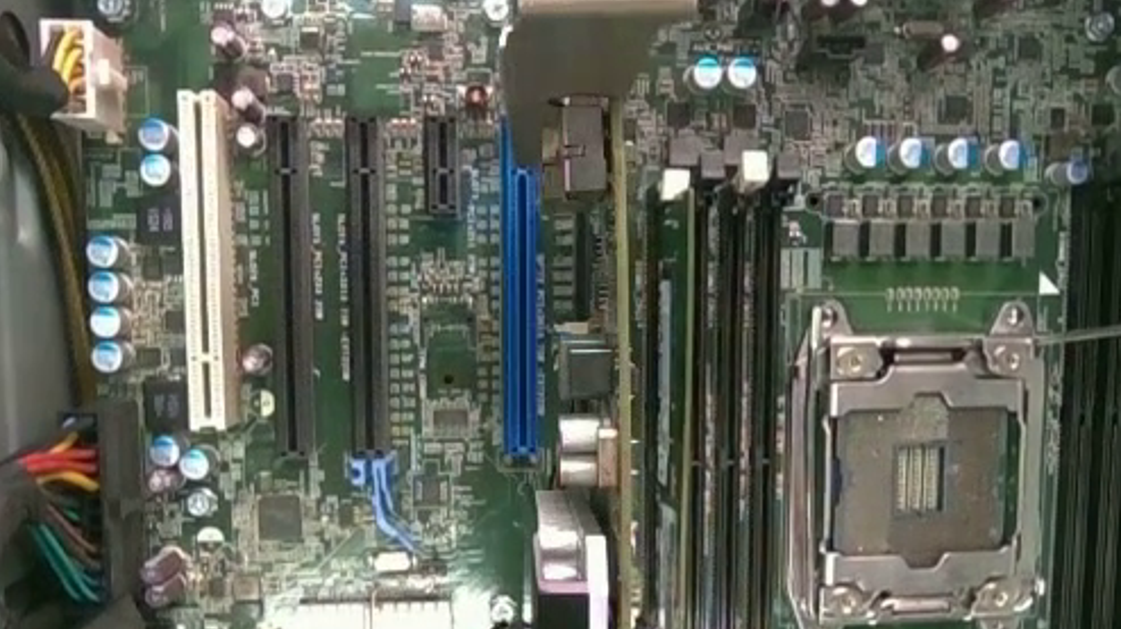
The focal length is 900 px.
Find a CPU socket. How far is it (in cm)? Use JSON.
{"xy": [920, 462], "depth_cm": 25.7}
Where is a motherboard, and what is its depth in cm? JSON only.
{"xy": [420, 359], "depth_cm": 24.7}
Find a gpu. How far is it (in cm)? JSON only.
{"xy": [572, 621], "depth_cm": 13.3}
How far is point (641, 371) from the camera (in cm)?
25.1
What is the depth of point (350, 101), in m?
0.239
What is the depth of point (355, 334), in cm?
24.3
